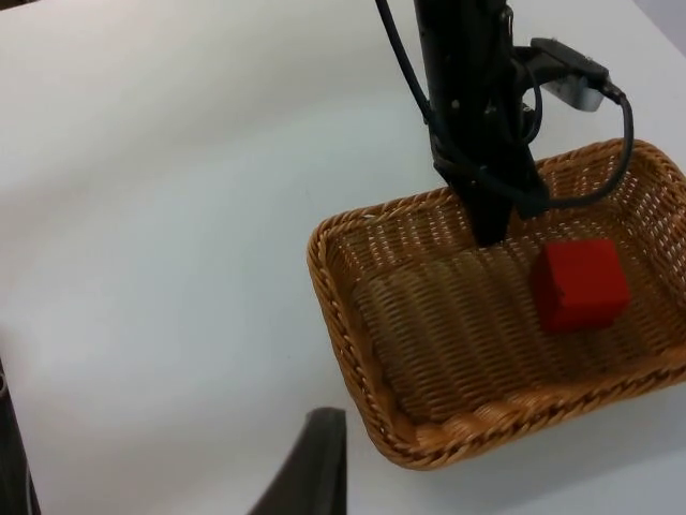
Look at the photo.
<question>Determine whether the cube located at (579, 283) is located at a distance greater than 280 mm from the camera.</question>
<answer>Yep.</answer>
<question>Compared with the basket located at (354, 355), is the surface at (285, 258) farther from the camera?</question>
<answer>Yep.</answer>
<question>I need the actual distance from the cube located at (579, 283) to the basket located at (354, 355), not the on-screen one. I need it in mm. Reply in plain English.</question>
<answer>~167 mm</answer>
<question>Based on this photo, what's the distance between the surface at (323, 306) and the surface at (65, 144) (mm)? Reply in plain English.</question>
<answer>roughly 290 mm</answer>
<question>I want to know how far the surface at (349, 148) is from the camera. I need it in mm. Reply in plain English.</question>
<answer>Roughly 586 mm.</answer>
<question>closest to cam between the surface at (323, 306) and the surface at (287, 290)? Reply in plain English.</question>
<answer>The nearer one is the surface at (323, 306).</answer>
<question>Please tell me the depth of the surface at (65, 144) as seen from the camera. I need it in mm. Reply in plain English.</question>
<answer>Depth: 570 mm.</answer>
<question>Check whether the distance from the camera to the surface at (255, 382) exceeds 1200 mm.</question>
<answer>Nope.</answer>
